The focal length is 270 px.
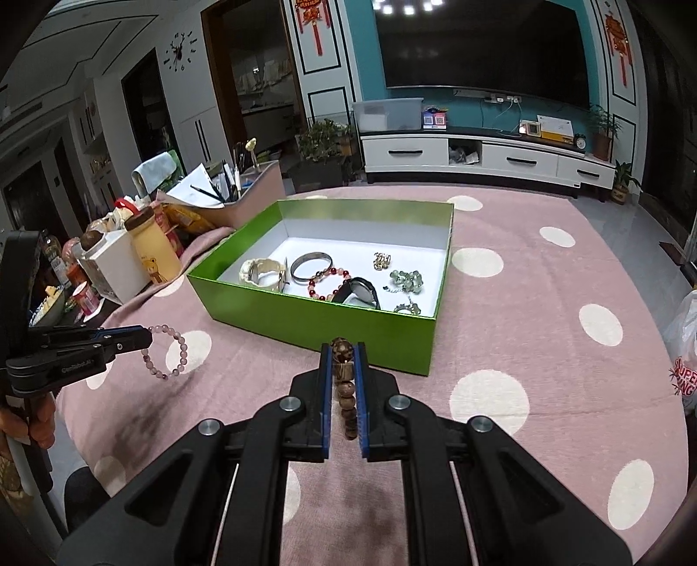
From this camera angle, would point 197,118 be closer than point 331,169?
No

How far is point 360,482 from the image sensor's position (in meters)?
0.155

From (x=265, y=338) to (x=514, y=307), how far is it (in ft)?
0.919

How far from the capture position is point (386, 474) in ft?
0.515

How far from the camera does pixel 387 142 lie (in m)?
1.638

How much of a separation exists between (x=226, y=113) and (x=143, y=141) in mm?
1750

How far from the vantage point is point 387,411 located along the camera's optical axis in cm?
7.4

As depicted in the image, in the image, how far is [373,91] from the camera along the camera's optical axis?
5.505ft

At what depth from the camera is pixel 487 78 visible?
1.295 metres

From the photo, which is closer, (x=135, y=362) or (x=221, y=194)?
(x=135, y=362)

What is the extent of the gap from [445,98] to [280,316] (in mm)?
2096

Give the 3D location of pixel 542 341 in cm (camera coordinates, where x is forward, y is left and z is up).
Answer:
(21.4, -20.0, -5.9)

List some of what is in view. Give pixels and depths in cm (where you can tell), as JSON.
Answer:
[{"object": "long white media cabinet", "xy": [487, 158], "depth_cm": 149.3}, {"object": "deer-shaped wall clock", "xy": [179, 51]}, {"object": "large dark television", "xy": [484, 44]}]

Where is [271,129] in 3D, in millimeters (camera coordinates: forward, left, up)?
(3067, 983, 2037)

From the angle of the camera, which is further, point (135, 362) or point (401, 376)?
point (135, 362)

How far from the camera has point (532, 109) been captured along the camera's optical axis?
132.5cm

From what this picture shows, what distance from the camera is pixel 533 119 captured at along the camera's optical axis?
1.375 m

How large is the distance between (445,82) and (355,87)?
69.5 cm
